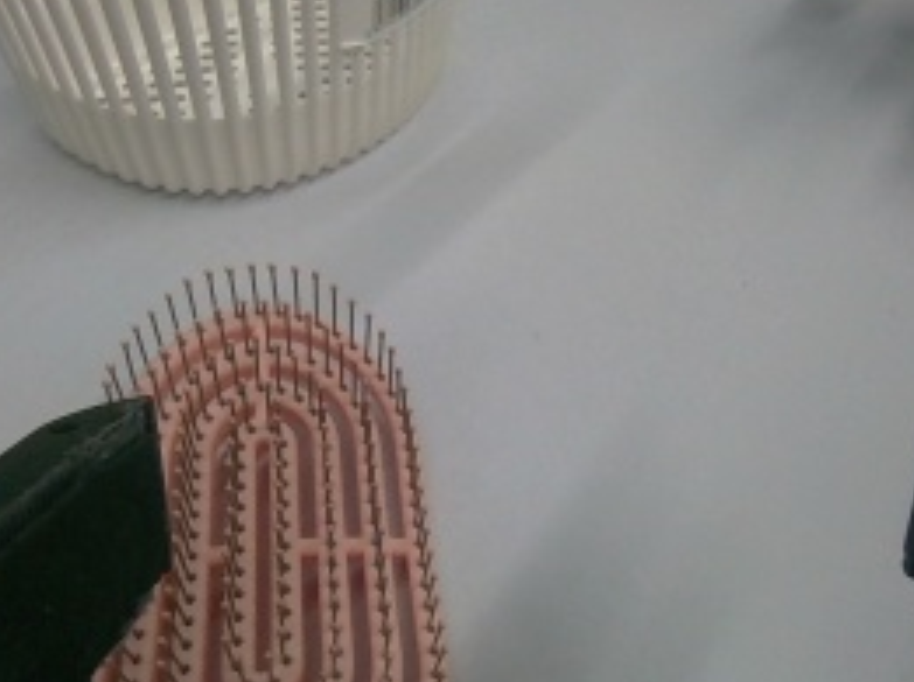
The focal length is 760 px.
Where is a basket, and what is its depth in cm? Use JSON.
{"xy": [218, 71], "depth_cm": 19.6}
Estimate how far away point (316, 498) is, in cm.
16.9
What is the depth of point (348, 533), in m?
0.17
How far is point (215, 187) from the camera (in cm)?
22.9
